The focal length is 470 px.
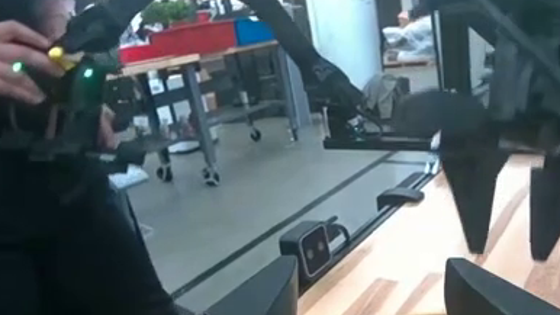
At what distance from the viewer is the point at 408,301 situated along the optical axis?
1.318 feet

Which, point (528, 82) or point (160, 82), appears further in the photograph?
point (160, 82)

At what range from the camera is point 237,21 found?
3.75m

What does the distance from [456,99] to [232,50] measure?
361.4 centimetres

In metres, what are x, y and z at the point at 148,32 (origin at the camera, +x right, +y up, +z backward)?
(-0.931, 0.889, -3.573)

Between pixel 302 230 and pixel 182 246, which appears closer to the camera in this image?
pixel 302 230

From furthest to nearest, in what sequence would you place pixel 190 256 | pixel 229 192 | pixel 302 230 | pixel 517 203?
pixel 229 192 → pixel 190 256 → pixel 517 203 → pixel 302 230

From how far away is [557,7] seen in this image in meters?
0.29

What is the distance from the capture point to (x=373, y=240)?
0.53m

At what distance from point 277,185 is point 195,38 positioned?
1250mm

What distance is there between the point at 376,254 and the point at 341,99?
1.541 feet

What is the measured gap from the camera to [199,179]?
404.8 centimetres

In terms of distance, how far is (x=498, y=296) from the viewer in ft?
0.26

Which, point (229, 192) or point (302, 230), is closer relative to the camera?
point (302, 230)

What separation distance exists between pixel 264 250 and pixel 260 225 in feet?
1.15

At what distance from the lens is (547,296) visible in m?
0.37

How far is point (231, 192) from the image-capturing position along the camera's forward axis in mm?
3600

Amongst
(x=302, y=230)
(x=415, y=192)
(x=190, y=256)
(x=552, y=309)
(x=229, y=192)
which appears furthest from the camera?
(x=229, y=192)

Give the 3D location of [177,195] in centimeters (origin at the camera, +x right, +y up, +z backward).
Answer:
(-78.7, -30.0, -376.1)

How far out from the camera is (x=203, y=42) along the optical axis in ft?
12.10

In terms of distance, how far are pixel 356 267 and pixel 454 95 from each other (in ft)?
0.83

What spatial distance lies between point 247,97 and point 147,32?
1484 millimetres

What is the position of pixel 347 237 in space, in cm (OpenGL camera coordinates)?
(7.9, -9.4, -54.4)
